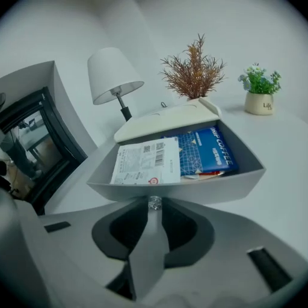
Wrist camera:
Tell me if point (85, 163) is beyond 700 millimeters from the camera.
No.
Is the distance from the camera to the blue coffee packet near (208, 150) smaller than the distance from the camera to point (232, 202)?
No.
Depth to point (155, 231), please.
9.6 centimeters.
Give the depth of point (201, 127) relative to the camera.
16.7 centimeters.
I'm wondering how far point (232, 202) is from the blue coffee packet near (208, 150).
8.3 centimeters.
